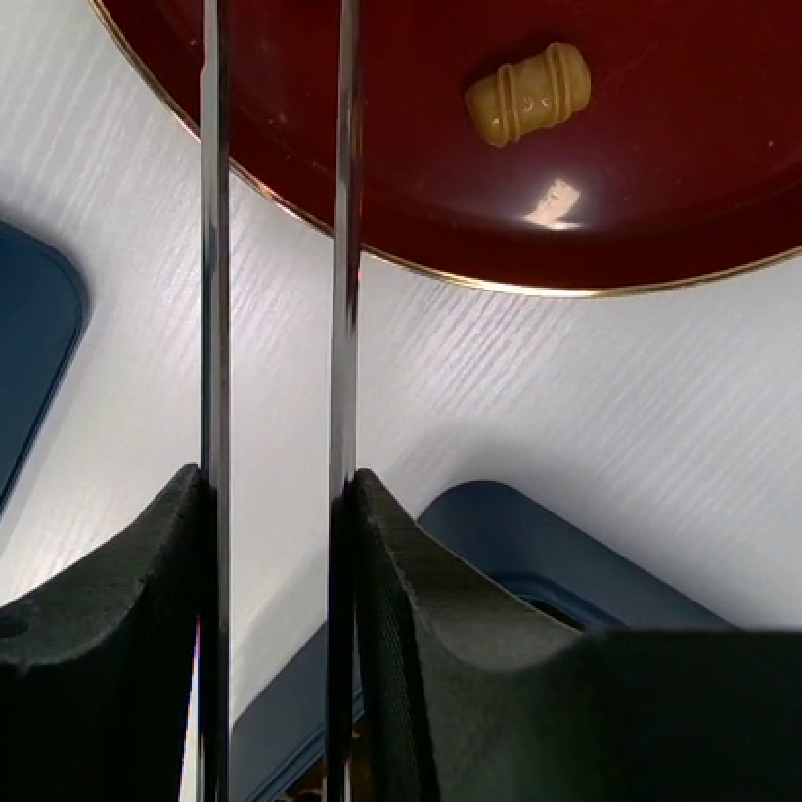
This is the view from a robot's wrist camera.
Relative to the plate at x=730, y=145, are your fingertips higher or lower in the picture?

lower

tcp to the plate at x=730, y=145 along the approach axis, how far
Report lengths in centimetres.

about 11.3 centimetres

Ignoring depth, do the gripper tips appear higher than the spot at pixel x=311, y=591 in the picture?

yes

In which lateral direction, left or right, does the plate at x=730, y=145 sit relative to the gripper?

right

